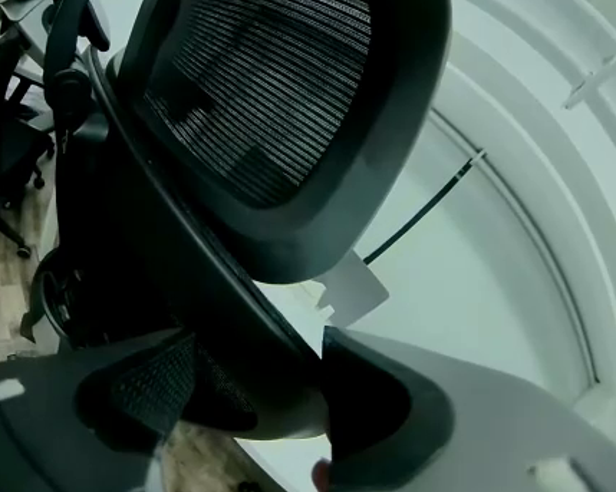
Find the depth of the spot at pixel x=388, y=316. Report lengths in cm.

106.2 centimeters

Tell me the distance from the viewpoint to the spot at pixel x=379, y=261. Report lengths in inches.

41.6 inches

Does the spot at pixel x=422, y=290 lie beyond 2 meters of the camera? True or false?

False

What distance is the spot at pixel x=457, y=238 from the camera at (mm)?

971 millimeters

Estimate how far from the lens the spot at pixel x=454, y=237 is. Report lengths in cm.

97.4 centimeters

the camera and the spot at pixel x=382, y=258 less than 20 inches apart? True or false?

False

